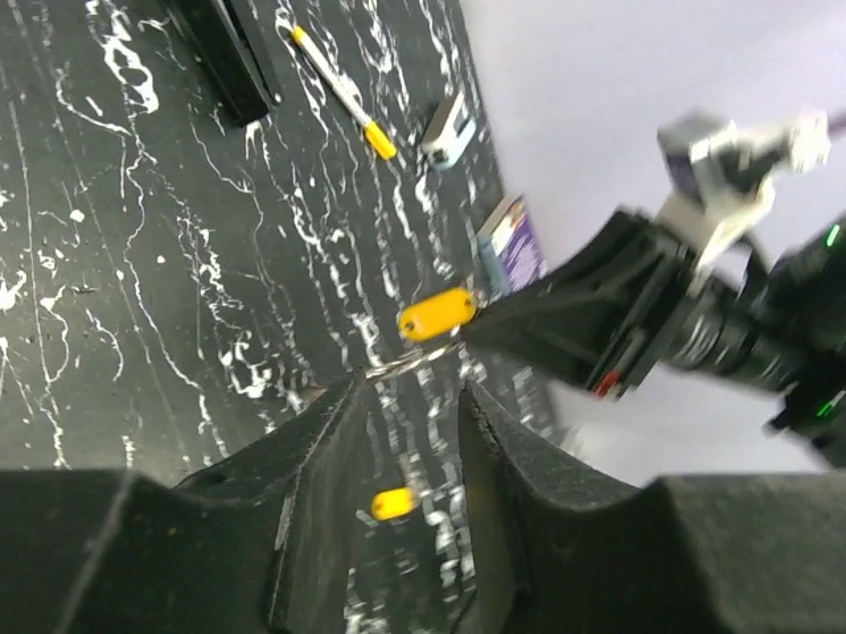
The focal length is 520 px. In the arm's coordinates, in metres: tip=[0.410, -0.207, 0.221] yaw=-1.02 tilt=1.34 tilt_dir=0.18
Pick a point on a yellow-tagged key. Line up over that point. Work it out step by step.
Yellow-tagged key: at (394, 502)
Going straight down, the gripper lands at: (67, 414)
Gap right in the image ≈ 0.271 m
Gap up in the image ≈ -0.055 m
Image right, in the arm's axes = (cos(yaw), sin(yaw)) = (cos(-1.02), sin(-1.02)) = (0.523, -0.852)
Image up, in the arm's axes = (-sin(yaw), cos(yaw)) = (0.852, 0.523)
Move = gap right × image right + gap up × image up = 0.271 × (0.523, -0.852) + (-0.055) × (0.852, 0.523) = (0.095, -0.260) m
Target = tip + move = (0.410, -0.207) + (0.095, -0.260) = (0.505, -0.467) m
Distance to move = √(0.095² + (-0.260)²) = 0.277 m
Lined up before moving (within 0.02 m)? 0.277 ≥ 0.02, so no
